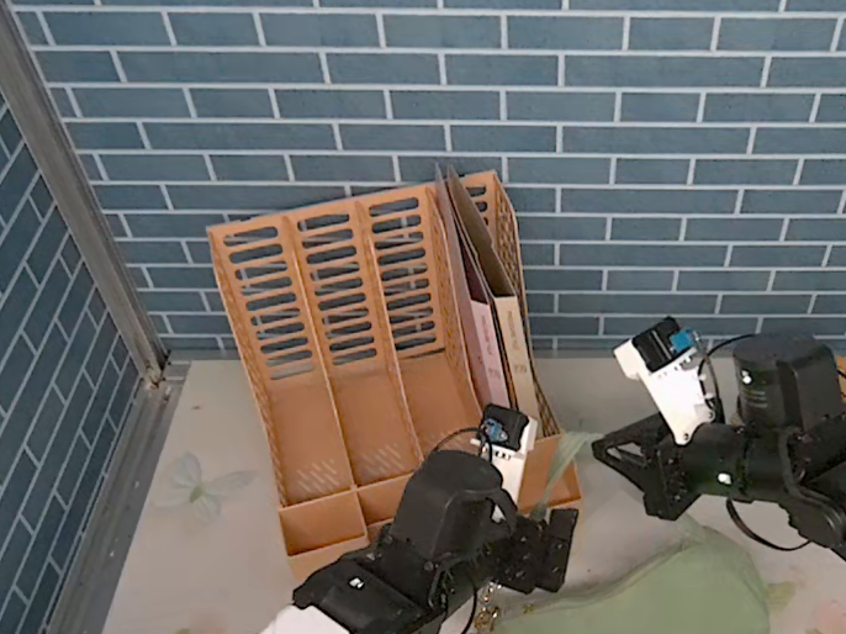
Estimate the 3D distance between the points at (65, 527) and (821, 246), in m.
0.970
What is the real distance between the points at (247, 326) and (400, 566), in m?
0.567
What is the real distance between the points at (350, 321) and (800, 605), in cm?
62.7
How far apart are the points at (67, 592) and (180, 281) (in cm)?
40.8
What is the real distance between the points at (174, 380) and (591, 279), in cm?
58.3
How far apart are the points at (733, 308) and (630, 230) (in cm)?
19.6
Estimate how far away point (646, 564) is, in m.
0.851
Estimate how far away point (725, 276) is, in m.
1.166
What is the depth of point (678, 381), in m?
0.695
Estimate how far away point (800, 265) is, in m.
1.151
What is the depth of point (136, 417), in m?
1.228
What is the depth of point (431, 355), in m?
1.209
